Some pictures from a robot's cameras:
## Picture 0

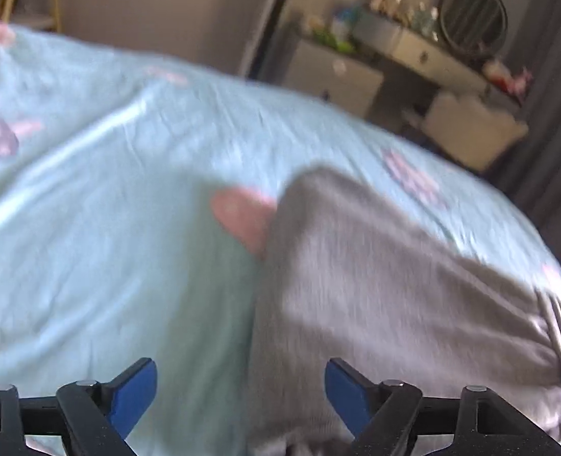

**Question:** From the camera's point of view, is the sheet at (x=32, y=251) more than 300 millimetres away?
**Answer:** No

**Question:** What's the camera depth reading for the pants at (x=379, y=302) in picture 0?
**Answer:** 272 millimetres

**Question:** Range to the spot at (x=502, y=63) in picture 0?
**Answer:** 1725 millimetres

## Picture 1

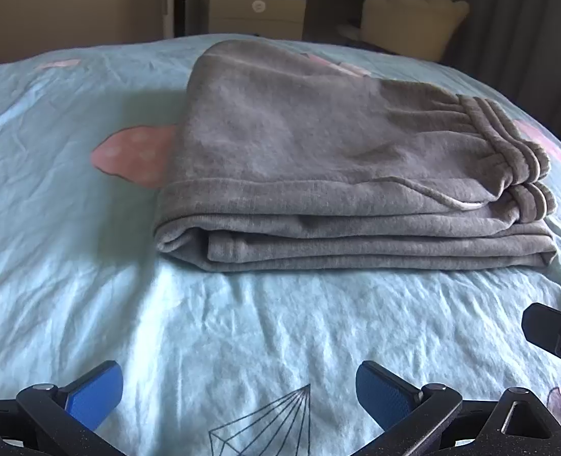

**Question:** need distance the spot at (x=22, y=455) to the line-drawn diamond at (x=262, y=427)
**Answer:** 128 millimetres

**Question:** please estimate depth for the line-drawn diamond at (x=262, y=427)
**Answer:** 161 millimetres

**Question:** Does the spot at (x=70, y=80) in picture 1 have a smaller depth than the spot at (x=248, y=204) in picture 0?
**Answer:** No

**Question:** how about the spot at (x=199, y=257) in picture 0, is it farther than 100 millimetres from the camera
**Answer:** Yes

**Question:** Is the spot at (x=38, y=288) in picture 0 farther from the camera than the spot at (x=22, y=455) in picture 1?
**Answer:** Yes

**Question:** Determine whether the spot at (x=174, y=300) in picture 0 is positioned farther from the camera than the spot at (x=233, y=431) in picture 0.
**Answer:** Yes

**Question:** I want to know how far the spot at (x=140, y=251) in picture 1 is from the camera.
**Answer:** 230 millimetres

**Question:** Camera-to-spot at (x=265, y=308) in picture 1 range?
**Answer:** 216 millimetres

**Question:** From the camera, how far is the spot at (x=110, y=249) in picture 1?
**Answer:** 228 millimetres

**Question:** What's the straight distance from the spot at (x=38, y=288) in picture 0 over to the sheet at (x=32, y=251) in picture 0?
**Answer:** 37 millimetres

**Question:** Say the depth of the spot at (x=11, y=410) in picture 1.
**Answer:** 71 millimetres

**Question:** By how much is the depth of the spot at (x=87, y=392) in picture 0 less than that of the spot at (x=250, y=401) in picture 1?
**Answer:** 85 millimetres

